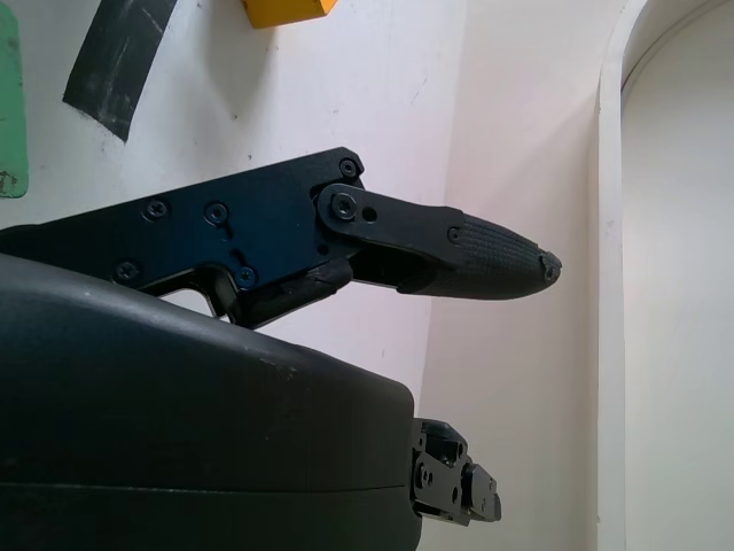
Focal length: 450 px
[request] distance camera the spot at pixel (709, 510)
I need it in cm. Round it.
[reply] 44
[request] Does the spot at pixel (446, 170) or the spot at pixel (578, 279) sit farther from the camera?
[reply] spot at pixel (446, 170)
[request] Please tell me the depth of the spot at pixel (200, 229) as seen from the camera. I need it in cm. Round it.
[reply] 8
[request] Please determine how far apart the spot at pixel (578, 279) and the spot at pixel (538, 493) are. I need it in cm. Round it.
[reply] 23
